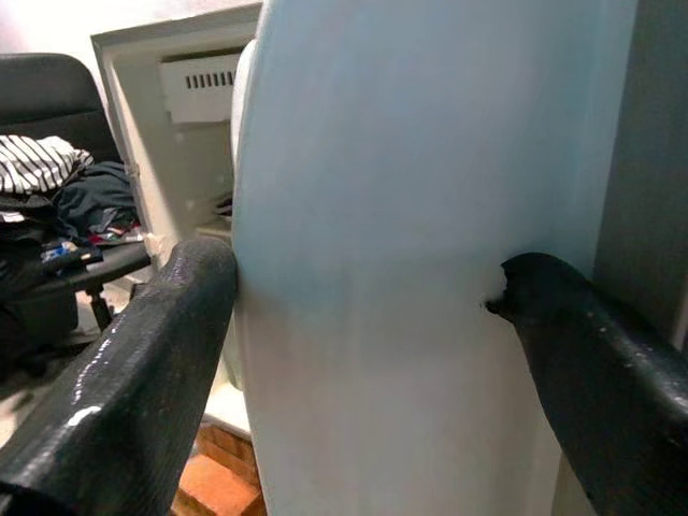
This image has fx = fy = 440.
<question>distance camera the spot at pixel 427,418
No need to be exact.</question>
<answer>4in</answer>
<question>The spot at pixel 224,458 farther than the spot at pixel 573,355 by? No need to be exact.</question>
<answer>34in</answer>
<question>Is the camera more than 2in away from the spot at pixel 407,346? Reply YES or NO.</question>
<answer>YES</answer>
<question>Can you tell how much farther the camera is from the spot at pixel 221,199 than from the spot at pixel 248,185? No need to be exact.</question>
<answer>30in</answer>
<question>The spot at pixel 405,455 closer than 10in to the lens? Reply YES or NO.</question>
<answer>YES</answer>
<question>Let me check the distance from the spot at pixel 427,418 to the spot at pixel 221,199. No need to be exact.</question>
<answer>32in</answer>
